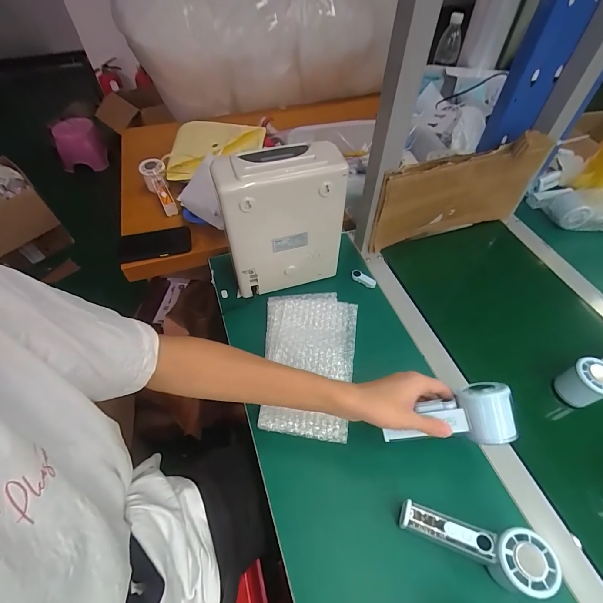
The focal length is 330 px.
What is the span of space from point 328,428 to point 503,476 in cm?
24.0

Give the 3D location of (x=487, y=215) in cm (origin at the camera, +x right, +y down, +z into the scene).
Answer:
(40.0, -18.4, 71.6)

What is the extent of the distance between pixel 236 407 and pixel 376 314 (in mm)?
732

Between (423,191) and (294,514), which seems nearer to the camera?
(294,514)

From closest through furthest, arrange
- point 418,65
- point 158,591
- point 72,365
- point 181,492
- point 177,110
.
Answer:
point 72,365
point 158,591
point 418,65
point 181,492
point 177,110

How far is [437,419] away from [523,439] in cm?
37.0

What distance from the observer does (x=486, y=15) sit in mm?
890

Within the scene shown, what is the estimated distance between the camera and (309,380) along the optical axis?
0.400 m

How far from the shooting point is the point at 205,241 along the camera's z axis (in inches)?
27.41

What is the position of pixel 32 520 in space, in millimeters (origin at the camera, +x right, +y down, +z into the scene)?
(-184, 150, 228)

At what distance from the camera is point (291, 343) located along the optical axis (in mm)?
527

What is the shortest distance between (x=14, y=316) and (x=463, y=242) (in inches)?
32.84

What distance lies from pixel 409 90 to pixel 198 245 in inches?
18.24

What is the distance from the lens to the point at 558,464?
1.911 feet

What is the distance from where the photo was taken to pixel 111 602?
28.9 cm

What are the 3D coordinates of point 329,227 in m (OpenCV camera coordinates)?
(0.046, -0.119, 0.537)

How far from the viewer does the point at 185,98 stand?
1.014 meters

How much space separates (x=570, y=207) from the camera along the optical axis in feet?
2.275

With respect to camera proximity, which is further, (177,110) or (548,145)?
(177,110)

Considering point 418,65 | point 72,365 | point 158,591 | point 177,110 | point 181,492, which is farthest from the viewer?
point 177,110

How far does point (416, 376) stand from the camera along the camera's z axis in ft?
1.326

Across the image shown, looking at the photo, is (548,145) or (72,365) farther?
(548,145)

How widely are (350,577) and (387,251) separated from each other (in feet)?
2.134
